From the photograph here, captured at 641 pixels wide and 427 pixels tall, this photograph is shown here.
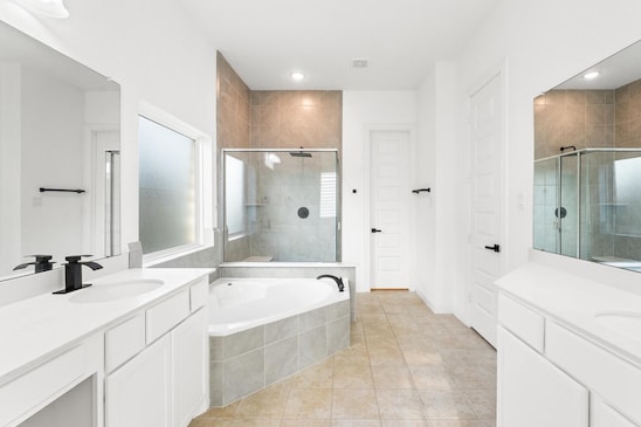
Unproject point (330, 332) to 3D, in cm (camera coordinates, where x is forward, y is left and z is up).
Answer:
(251, -9, -97)

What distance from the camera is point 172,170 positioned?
2.71 metres

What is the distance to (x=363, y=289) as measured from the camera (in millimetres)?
4237

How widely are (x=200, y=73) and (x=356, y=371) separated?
286 cm

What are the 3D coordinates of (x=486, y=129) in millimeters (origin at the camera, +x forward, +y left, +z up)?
(2584, -1498, 762)

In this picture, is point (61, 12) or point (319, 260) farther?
point (319, 260)

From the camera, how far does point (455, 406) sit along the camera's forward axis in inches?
72.7

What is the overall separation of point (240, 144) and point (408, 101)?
93.4 inches

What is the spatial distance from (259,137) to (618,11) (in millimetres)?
3784

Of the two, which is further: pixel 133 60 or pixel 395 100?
pixel 395 100

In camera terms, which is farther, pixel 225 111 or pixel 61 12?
pixel 225 111

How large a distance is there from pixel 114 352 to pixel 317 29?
109 inches

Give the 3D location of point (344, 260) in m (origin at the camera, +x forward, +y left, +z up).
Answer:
(4.22, -0.35, -0.65)

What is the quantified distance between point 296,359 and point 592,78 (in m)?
2.50

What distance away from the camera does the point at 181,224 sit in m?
2.85

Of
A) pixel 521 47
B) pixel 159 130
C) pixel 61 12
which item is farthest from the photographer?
pixel 159 130

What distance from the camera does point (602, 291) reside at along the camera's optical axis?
1.24 m

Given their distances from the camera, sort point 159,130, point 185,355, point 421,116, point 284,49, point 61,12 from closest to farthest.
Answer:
point 61,12 → point 185,355 → point 159,130 → point 284,49 → point 421,116

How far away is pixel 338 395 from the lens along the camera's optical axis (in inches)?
78.8

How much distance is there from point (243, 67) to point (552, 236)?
345 centimetres

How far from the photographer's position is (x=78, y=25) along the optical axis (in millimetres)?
1550

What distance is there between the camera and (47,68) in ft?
4.60

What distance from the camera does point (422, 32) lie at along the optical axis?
2.67m
